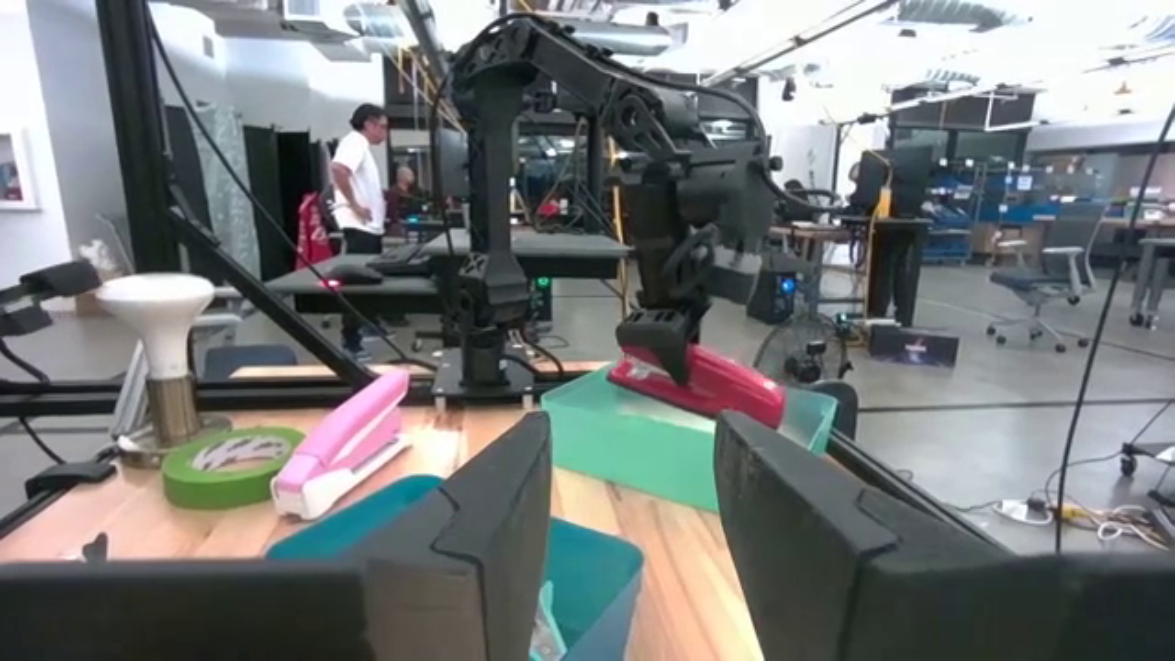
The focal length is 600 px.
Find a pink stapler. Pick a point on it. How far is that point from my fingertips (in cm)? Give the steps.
Where the fingertips would meet: at (640, 434), depth ≈ 10.9 cm
Pink stapler: at (353, 443), depth ≈ 52.5 cm
Ahead = object depth − fingertip depth = 52.5 − 10.9 = 41.6 cm
Right of the fingertips ≈ -21.4 cm
Down from the fingertips ≈ 7.9 cm
Straight-line distance = √(ahead² + right² + down²) = √(41.6² + (-21.4)² + 7.9²) = 47.4 cm
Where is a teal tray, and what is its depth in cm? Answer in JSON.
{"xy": [634, 441], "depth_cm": 53.6}
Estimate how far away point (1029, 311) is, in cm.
491.2
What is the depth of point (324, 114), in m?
5.17
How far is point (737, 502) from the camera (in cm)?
9.2
